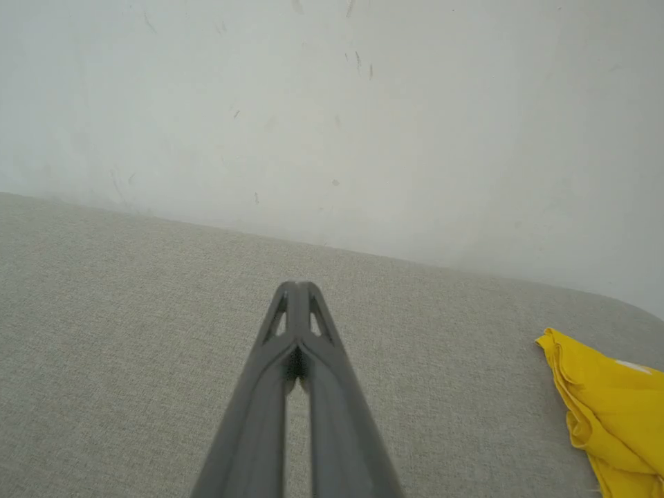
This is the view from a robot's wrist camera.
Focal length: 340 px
Operator: Need depth of the point at x=624, y=97 from the camera.
(1) 406 millimetres
(2) 670 millimetres
Robot: (1)
Operator: Need depth of the point at x=599, y=25 from the camera.
(1) 370 millimetres
(2) 229 millimetres
Robot: (1)
Operator: Need depth of the point at x=621, y=381 from the camera.
(1) 267 millimetres
(2) 585 millimetres
Robot: (1)
